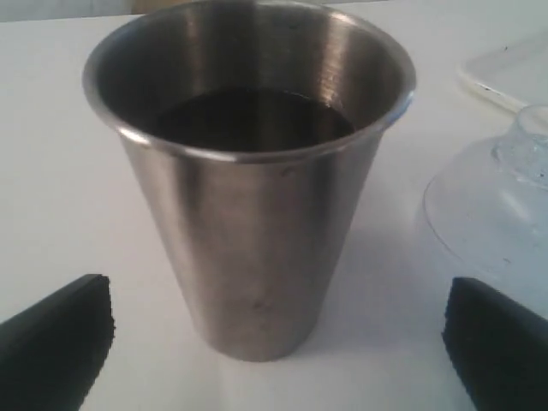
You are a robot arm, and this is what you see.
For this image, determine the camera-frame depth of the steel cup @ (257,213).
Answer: Maybe 0.100 m.
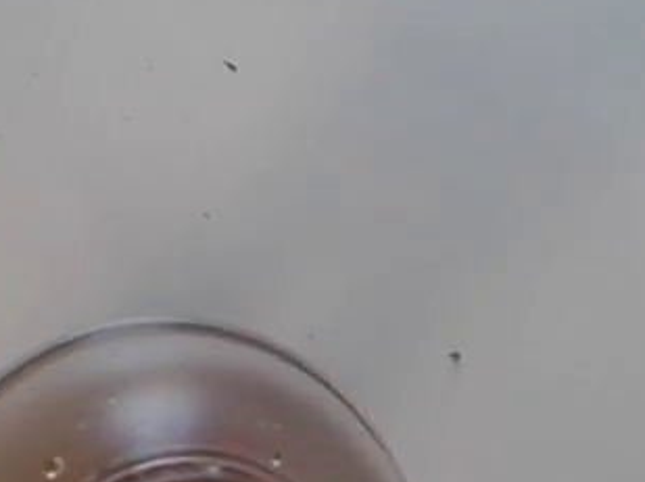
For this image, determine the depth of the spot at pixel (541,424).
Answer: Maybe 0.327 m.
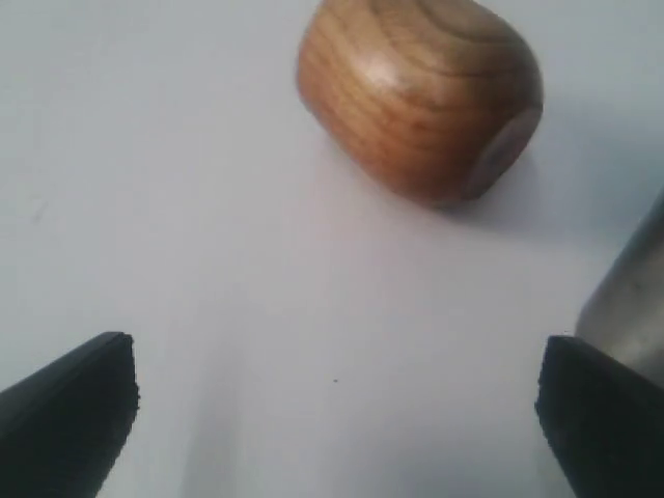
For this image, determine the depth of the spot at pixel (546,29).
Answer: Maybe 0.307 m.
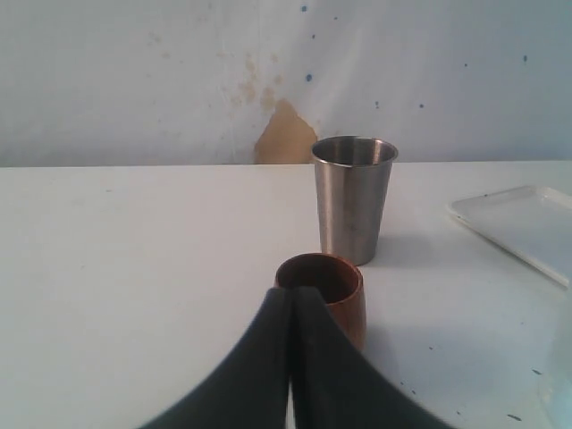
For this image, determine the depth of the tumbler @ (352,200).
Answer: Maybe 0.439 m.
